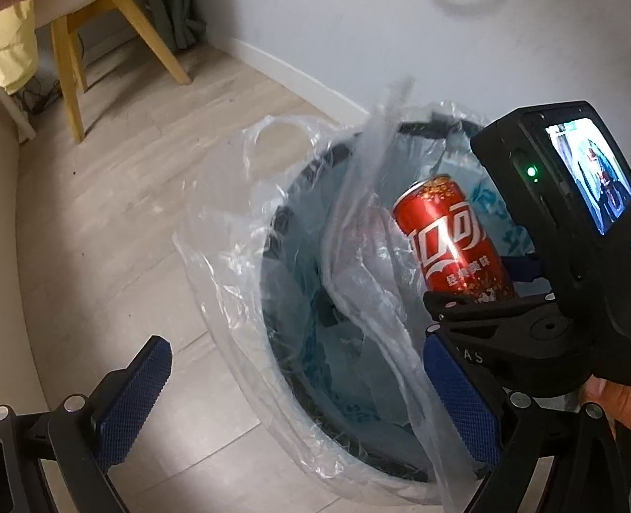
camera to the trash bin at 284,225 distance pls roughly 7.2 in
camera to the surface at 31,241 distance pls roughly 21.9 in
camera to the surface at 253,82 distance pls roughly 29.8 in
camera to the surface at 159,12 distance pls roughly 27.3 in
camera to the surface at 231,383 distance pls roughly 17.2 in
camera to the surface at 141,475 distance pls roughly 14.1 in
